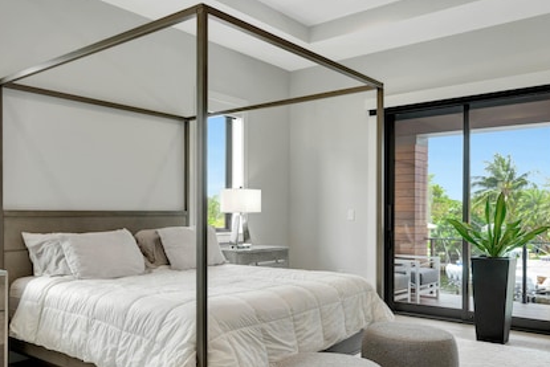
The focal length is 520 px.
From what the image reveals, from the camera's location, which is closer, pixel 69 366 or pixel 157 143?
pixel 69 366

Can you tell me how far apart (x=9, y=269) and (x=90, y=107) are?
1434 millimetres

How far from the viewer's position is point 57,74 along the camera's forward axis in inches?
151

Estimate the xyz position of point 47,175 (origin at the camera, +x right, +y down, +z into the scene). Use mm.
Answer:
(-1707, -61, 3730)

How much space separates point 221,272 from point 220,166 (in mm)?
1976

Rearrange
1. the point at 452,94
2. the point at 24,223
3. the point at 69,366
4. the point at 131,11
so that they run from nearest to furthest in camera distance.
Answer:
the point at 69,366, the point at 24,223, the point at 131,11, the point at 452,94

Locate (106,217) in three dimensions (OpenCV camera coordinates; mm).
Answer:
(-1364, 279, 4069)

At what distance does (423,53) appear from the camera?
215 inches

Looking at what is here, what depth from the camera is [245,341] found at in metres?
2.46

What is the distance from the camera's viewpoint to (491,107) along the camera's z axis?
5157 mm

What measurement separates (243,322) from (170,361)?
0.42m

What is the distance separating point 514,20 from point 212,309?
404 cm

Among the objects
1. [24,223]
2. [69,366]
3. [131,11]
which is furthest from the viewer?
[131,11]

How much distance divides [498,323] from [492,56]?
7.93 ft

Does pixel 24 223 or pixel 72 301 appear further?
pixel 24 223

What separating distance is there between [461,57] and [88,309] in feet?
13.8

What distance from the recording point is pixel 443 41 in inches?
210

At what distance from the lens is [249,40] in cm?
525

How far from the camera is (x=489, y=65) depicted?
5.09 metres

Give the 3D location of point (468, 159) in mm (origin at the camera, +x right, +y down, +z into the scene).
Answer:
(1839, -220, 5232)

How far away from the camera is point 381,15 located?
195 inches

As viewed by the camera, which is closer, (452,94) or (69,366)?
(69,366)

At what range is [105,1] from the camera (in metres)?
4.18
